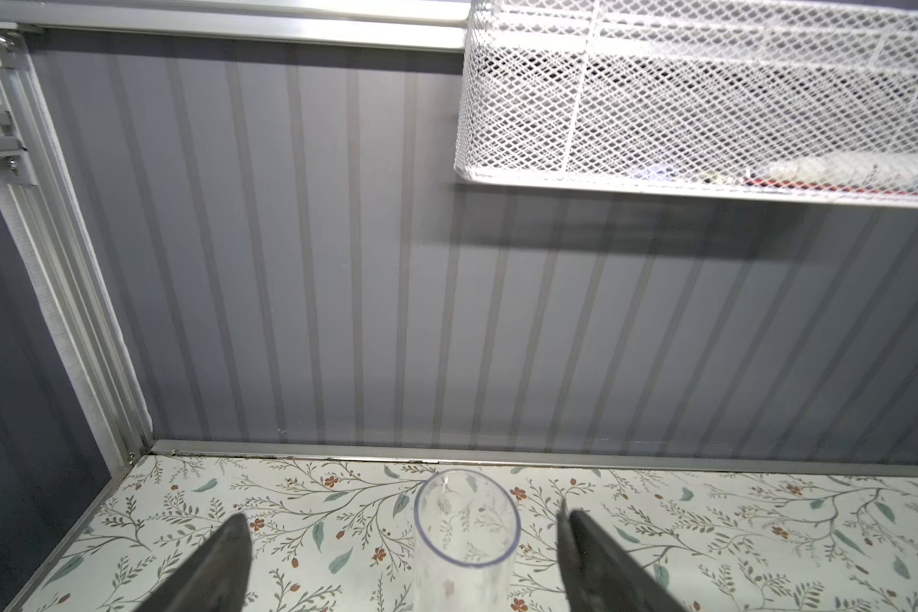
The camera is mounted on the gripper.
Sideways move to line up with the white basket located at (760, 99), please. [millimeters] right: 265 mm
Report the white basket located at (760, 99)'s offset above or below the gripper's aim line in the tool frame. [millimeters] up: 107 mm
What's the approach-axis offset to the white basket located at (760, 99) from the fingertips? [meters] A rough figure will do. approx. 0.24 m
